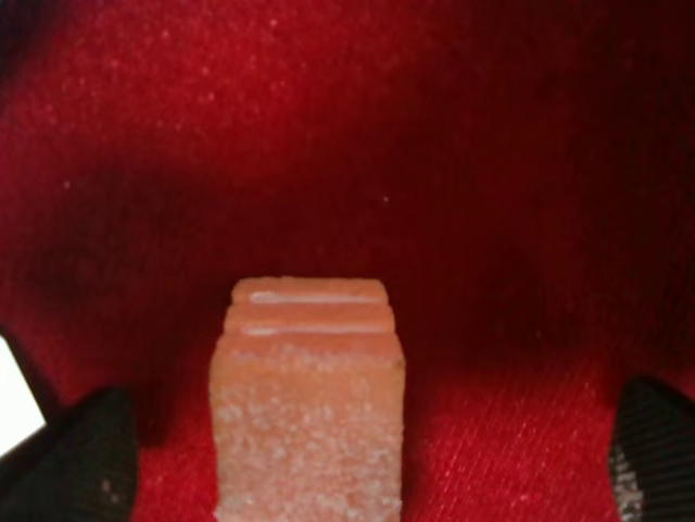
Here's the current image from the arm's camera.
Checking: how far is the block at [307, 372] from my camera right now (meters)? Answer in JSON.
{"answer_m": 0.095}
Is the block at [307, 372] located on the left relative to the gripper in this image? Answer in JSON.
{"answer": true}
